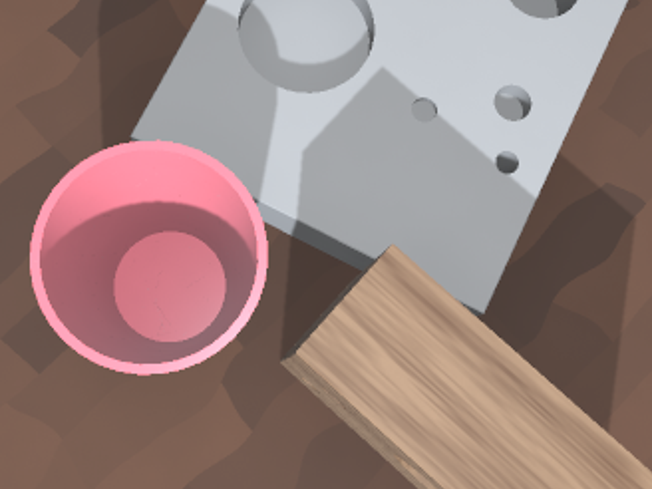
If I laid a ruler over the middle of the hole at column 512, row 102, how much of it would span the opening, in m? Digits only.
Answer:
0.015
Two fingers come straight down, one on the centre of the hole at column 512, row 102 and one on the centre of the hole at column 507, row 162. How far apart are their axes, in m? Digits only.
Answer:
0.024
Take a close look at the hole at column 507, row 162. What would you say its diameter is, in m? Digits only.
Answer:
0.009
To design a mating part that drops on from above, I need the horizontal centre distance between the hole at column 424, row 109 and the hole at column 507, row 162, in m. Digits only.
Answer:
0.038
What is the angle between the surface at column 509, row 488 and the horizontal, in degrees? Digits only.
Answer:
0
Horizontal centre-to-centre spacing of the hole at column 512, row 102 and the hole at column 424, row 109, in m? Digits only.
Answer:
0.035
